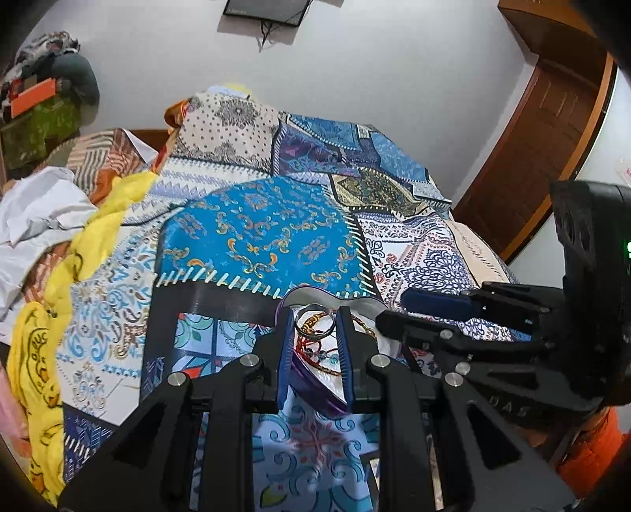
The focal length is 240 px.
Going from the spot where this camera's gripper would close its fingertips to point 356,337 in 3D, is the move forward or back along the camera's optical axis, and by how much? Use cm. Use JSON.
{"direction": "back", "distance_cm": 3.5}

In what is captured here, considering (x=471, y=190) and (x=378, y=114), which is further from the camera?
(x=471, y=190)

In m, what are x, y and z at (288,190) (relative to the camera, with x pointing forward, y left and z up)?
(0.364, 0.043, 0.099)

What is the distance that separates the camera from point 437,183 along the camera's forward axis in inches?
76.30

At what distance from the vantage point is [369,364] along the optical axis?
0.250 ft

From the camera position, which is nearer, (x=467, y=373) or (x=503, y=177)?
(x=467, y=373)

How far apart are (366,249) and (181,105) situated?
54.3 cm

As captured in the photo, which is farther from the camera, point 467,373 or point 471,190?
point 471,190

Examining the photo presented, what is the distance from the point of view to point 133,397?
0.117 meters

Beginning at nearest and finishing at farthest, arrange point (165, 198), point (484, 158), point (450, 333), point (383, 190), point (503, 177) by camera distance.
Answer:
point (450, 333)
point (165, 198)
point (383, 190)
point (503, 177)
point (484, 158)

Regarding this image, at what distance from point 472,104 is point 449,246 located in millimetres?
1901

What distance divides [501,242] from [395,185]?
1.612 meters

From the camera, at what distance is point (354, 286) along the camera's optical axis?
254 millimetres

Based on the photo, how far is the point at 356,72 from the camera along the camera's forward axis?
112.2cm

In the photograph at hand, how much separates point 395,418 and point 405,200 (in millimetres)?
522

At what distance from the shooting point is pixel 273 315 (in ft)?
0.640

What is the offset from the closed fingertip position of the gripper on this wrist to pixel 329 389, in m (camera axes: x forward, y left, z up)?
(0.000, -0.008, -0.047)

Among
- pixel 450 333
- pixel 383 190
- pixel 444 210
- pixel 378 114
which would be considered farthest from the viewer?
pixel 378 114

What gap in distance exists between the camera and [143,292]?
0.168 metres

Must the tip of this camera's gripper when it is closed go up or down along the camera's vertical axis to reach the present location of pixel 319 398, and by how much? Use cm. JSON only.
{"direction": "down", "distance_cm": 6.0}

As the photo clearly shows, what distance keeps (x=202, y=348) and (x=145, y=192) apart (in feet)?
1.106

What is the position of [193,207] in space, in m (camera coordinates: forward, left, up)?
(0.224, 0.127, 0.048)

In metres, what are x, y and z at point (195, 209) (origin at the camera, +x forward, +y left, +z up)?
(0.221, 0.122, 0.045)

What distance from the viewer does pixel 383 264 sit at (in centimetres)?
29.2

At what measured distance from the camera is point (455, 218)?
2084 mm

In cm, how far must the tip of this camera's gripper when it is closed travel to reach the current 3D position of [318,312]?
5.6

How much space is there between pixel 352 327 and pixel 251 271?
0.429ft
